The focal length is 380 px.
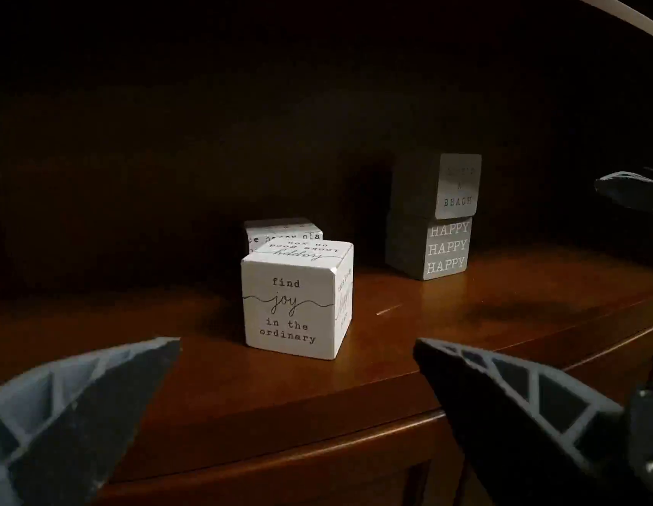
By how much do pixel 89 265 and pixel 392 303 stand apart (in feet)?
1.227

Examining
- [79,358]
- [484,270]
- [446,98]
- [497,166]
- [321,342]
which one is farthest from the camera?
[497,166]

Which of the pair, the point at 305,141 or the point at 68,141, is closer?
the point at 68,141

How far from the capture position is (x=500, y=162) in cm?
63.2

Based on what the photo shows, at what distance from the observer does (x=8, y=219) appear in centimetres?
38.4

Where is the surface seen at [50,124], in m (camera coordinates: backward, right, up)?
(-0.378, -0.321, 0.150)

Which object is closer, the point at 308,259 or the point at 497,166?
the point at 308,259

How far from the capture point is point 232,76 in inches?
17.54

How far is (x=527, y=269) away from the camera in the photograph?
19.67 inches

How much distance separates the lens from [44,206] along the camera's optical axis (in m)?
0.399

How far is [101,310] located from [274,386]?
0.734 feet

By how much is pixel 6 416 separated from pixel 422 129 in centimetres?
58.9

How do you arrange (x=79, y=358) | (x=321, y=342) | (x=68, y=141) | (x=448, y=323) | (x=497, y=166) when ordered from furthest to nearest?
(x=497, y=166)
(x=68, y=141)
(x=448, y=323)
(x=321, y=342)
(x=79, y=358)

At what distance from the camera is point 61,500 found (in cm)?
6.0

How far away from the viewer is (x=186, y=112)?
17.16 inches

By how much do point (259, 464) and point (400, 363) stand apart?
12.5 cm

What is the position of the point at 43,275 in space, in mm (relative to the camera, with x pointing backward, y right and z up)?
(-417, -354, -30)

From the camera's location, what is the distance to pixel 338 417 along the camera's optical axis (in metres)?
0.257

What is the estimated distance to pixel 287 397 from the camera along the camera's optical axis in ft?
0.800

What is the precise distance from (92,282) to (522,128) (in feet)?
2.330

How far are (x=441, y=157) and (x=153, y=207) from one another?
35.0 cm

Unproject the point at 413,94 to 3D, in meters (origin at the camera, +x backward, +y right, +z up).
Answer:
(-0.543, 0.131, 0.234)

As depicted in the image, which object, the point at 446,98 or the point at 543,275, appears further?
the point at 446,98
